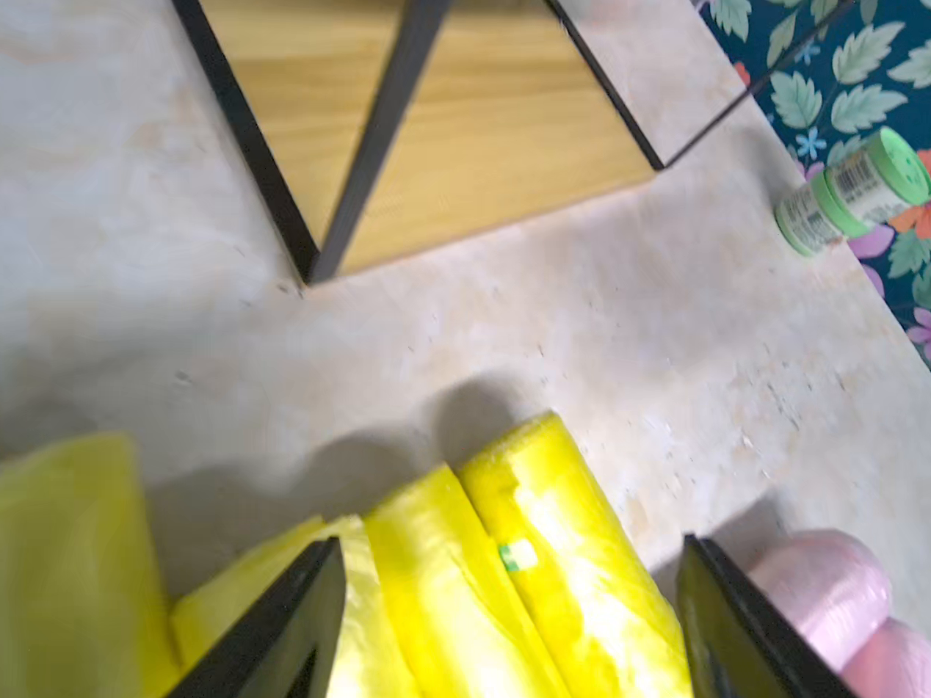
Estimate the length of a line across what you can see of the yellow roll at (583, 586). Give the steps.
Real size: about 4.5 cm
Edges: (530, 615), (638, 558)
Size in the image = sqrt((638 - 530)^2 + (615 - 558)^2) = 122 px
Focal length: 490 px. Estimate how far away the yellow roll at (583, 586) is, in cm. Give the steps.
Distance from the camera = focal length * real size / size in the image = 490 * 4.5 / 122 = 18.1 cm
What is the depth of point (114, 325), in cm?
19.1
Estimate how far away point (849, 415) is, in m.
0.407
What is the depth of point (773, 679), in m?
0.064
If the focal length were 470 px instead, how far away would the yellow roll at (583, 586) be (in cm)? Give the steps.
Distance from the camera = focal length * real size / size in the image = 470 * 4.5 / 122 = 17.3 cm
